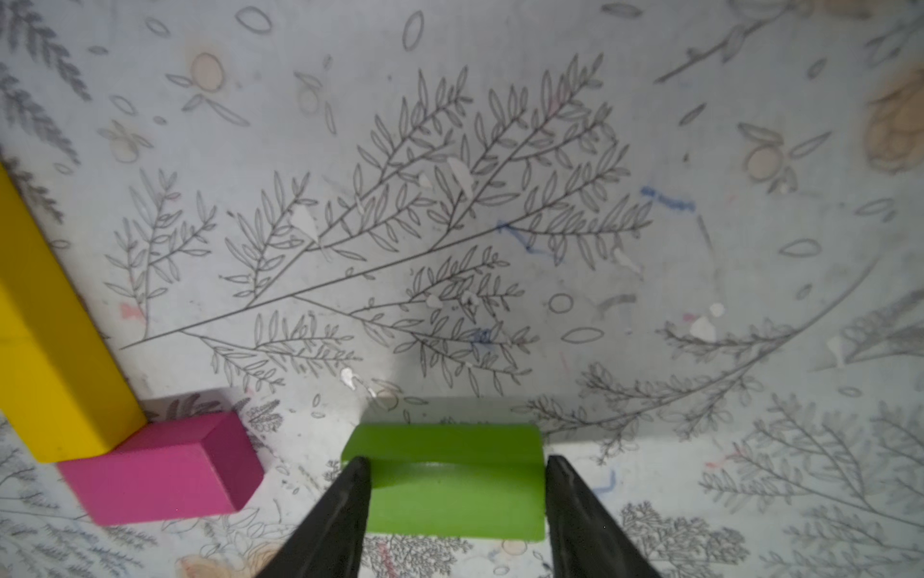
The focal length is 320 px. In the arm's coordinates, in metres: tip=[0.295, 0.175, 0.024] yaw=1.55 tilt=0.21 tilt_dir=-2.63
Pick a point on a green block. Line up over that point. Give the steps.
Green block: pixel (449, 495)
Going straight down, the gripper lands at: (459, 473)
Offset right in the image ~ -0.003 m
Offset up in the image ~ -0.006 m
Image right, in the arm's axes = (cos(yaw), sin(yaw)) = (cos(1.55), sin(1.55)) = (0.021, 1.000)
Image up, in the arm's axes = (-sin(yaw), cos(yaw)) = (-1.000, 0.021)
Move = offset right * image right + offset up * image up = -0.003 * (0.021, 1.000) + (-0.006) * (-1.000, 0.021) = (0.006, -0.003) m
Goal = tip + move = (0.295, 0.175) + (0.006, -0.003) = (0.301, 0.172) m
Distance to move = sqrt(0.006**2 + (-0.003)**2) = 0.007 m
Lined up already (within 0.02 m)? 0.007 < 0.02, so yes
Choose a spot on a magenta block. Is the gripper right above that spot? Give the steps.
Magenta block: pixel (160, 476)
Going straight down, the gripper lands at: (459, 473)
Offset right in the image ~ -0.099 m
Offset up in the image ~ -0.010 m
Image right, in the arm's axes = (cos(yaw), sin(yaw)) = (cos(1.55), sin(1.55)) = (0.021, 1.000)
Image up, in the arm's axes = (-sin(yaw), cos(yaw)) = (-1.000, 0.021)
Move = offset right * image right + offset up * image up = -0.099 * (0.021, 1.000) + (-0.010) * (-1.000, 0.021) = (0.008, -0.099) m
Goal = tip + move = (0.295, 0.175) + (0.008, -0.099) = (0.303, 0.076) m
Distance to move = sqrt(0.008**2 + (-0.099)**2) = 0.099 m
Lined up (within 0.02 m)? 0.099 >= 0.02, so no
